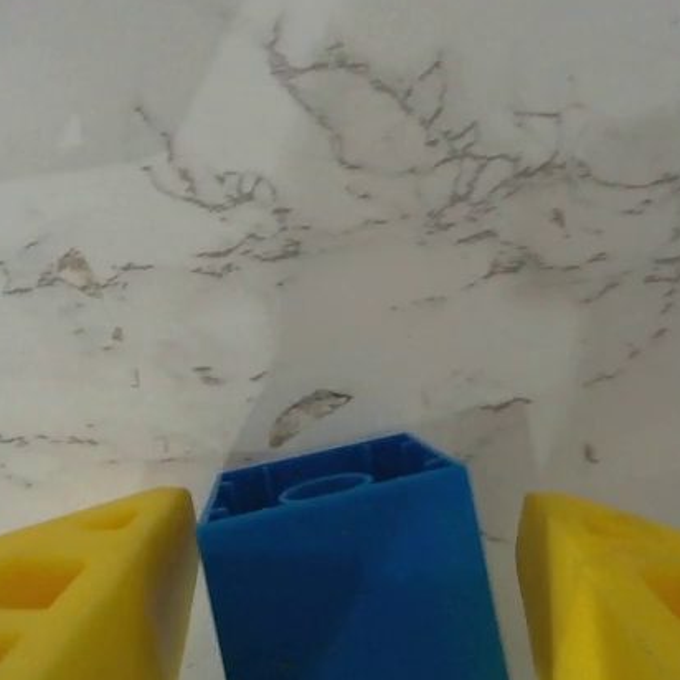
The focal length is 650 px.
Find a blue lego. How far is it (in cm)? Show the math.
Location: (345, 571)
Edges: (216, 624), (485, 571)
Size in the image = sqrt((485 - 216)**2 + (624 - 571)**2) = 274 px
Actual size ~ 3.1 cm
Distance from the camera = focal length * actual size / size in the image = 650 * 3.1 / 274 = 7.4 cm
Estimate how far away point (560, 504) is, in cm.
8.5
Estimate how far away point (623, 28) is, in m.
0.115
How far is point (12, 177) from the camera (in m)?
0.100
